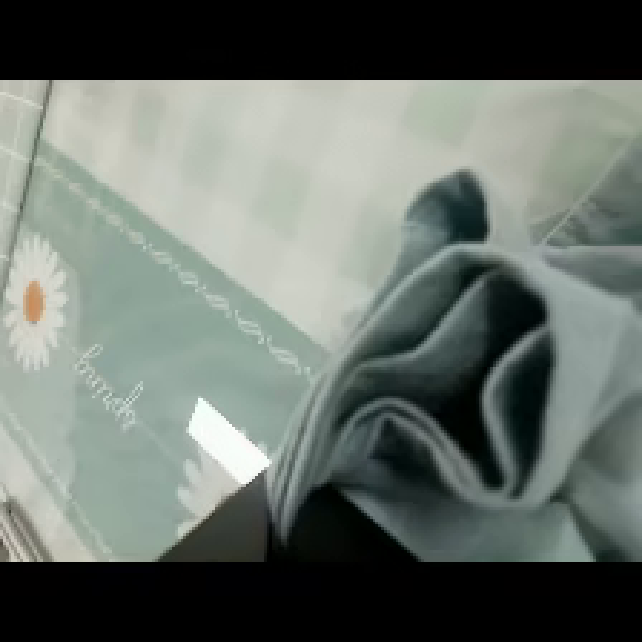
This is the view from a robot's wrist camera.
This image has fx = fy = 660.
Is the spot at pixel 336,523 nearer the camera than the spot at pixel 159,391 is?
yes
How far off is the spot at pixel 219,394 from whoever took this picture? [inches]
roughly 17.3 in
How far do you reckon the spot at pixel 84,488 is from the spot at pixel 159,391? [inches]
roughly 5.6 in
How far does the camera sit from the spot at pixel 84,488? [inches]
roughly 22.4 in
which one is more distant the spot at pixel 61,213 or the spot at pixel 222,468
the spot at pixel 61,213
